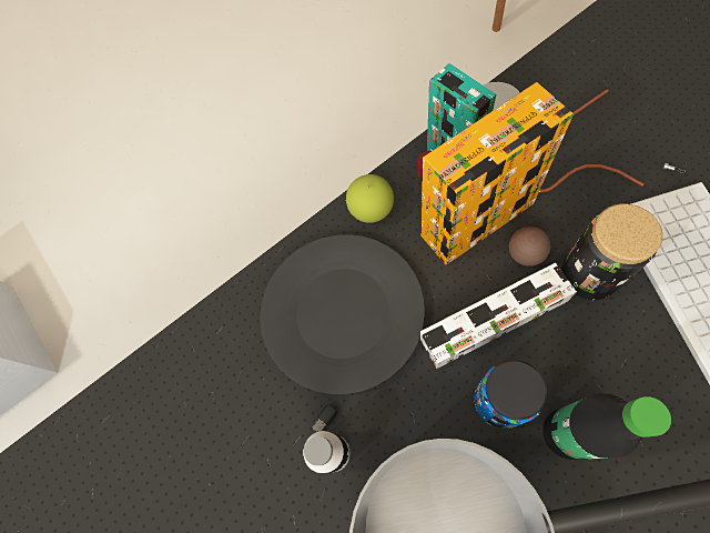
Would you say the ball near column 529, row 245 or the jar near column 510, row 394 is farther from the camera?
My answer is the ball.
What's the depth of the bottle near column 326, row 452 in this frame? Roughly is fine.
About 0.53 m.
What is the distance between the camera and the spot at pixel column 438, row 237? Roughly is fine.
0.66 m.
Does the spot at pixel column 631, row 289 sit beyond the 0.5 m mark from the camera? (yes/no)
Yes
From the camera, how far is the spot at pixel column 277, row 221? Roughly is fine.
Maybe 1.46 m.
